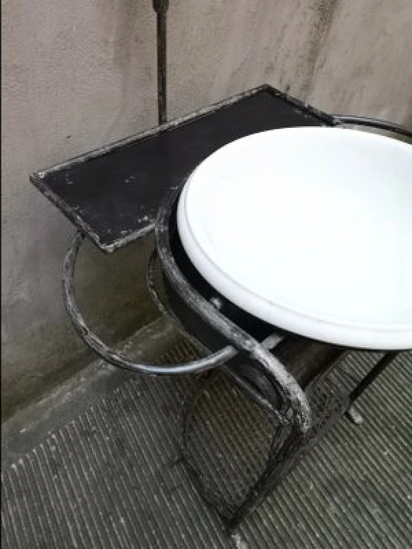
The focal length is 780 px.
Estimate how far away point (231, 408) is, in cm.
154.5
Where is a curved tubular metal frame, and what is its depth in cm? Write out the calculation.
Pixel: (230, 329)
Opposite edges: (155, 227), (310, 426)
Span in pixels = √((310 - 155)² + (426 - 227)²) = 252 px
True span ≈ 30.4 cm
Depth = focal length · true span / span in pixels = 780 · 30.4 / 252 = 94.1 cm
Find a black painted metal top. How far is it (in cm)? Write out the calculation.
Pixel: (160, 164)
Opposite edges: (63, 211), (294, 99)
Span in pixels = √((294 - 63)² + (211 - 99)²) = 257 px
True span ≈ 37.9 cm
Depth = focal length · true span / span in pixels = 780 · 37.9 / 257 = 115.0 cm
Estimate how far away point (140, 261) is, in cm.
159.3
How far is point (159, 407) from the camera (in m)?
1.545
